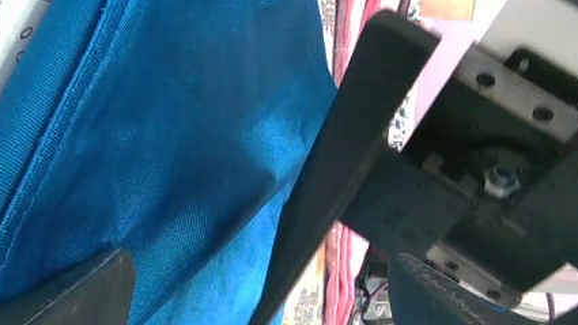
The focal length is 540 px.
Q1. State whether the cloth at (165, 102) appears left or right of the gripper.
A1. left

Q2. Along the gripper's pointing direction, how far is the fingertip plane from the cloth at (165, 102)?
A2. 42 mm

